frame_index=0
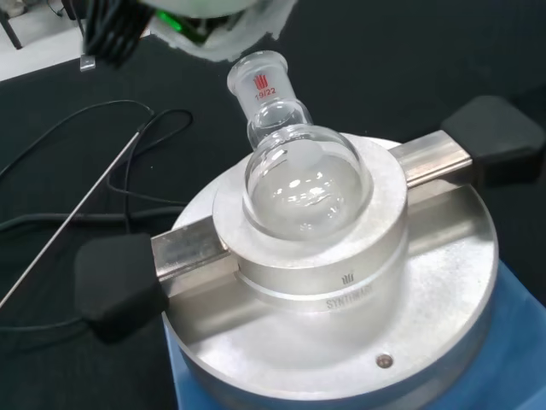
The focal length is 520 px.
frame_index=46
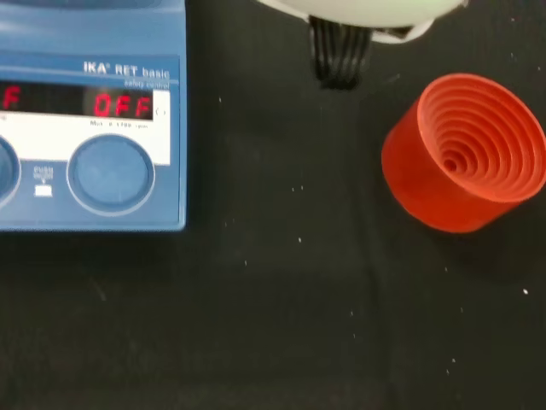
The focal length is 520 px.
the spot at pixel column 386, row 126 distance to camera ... 38.0cm
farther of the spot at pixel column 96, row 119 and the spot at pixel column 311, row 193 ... the spot at pixel column 311, row 193
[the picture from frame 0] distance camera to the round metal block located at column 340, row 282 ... 19.4cm
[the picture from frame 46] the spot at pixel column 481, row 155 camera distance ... 36.8cm
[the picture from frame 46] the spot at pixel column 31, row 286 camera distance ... 26.8cm
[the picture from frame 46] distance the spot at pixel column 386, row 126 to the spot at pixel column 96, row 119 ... 20.8cm
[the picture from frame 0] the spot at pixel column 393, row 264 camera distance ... 20.3cm
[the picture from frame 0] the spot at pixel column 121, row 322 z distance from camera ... 19.8cm
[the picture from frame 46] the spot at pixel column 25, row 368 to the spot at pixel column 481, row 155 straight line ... 31.0cm
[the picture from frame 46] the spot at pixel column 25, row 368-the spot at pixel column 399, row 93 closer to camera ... the spot at pixel column 25, row 368
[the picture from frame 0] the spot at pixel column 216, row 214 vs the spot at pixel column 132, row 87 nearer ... the spot at pixel column 216, row 214
